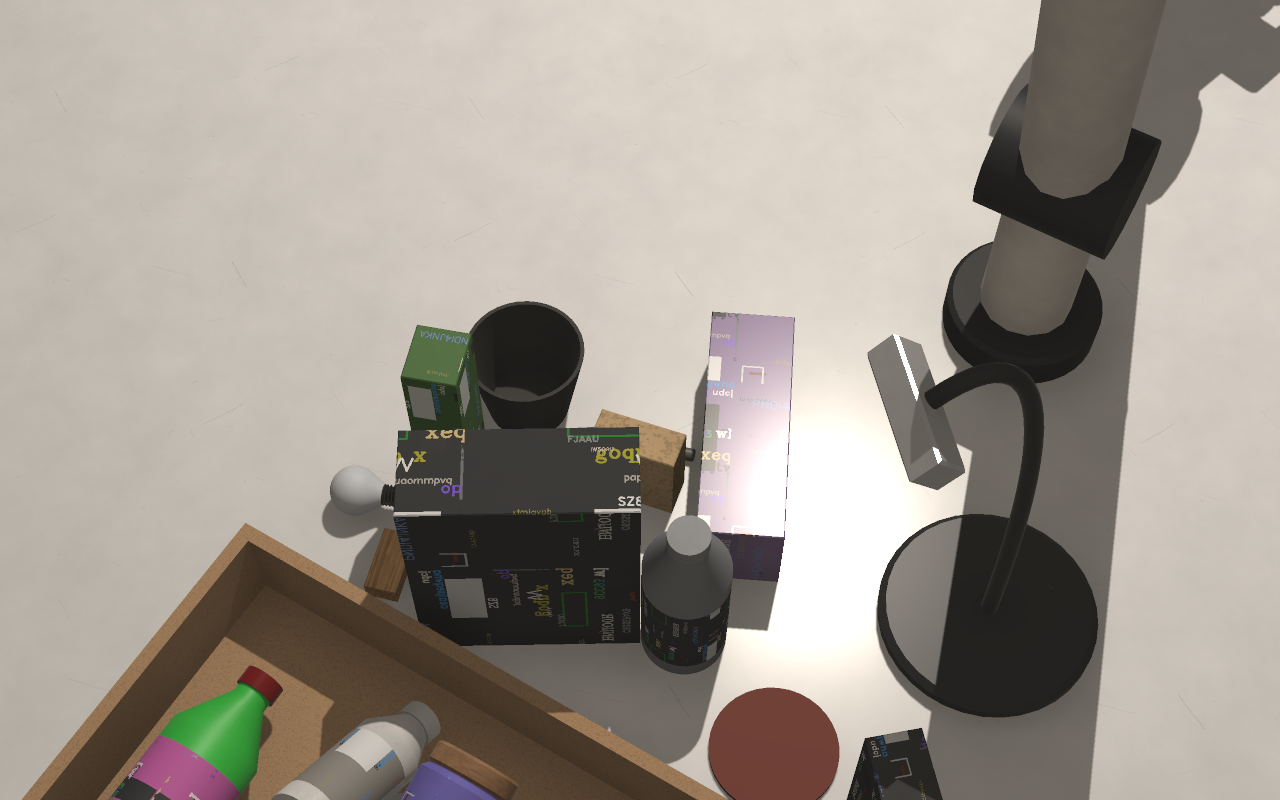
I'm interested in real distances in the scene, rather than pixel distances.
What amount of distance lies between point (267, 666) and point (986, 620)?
0.53 meters

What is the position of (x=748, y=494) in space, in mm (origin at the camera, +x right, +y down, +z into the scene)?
(79, 69, 1317)

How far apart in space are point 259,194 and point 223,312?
12.4cm

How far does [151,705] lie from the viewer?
4.182ft

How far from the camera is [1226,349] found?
57.92 inches

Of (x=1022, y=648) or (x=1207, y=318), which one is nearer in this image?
(x=1022, y=648)

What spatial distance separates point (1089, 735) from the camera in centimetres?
129.6

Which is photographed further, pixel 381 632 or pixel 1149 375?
pixel 1149 375

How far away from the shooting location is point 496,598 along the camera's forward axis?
1263mm

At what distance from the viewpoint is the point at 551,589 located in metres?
1.25

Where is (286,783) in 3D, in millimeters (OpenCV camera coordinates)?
(-249, 270, 1272)

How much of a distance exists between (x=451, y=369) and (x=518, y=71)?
46.9cm

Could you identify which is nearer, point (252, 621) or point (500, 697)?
point (500, 697)

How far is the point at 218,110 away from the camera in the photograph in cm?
160.1

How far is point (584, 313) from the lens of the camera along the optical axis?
58.57 inches

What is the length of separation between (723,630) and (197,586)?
1.226 ft

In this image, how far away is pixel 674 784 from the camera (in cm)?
119.8
